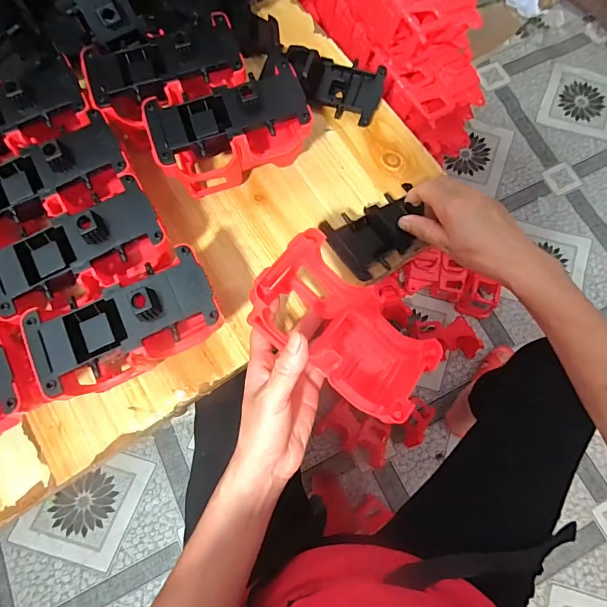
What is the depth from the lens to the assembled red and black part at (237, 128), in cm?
42.5
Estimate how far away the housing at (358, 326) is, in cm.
33.9
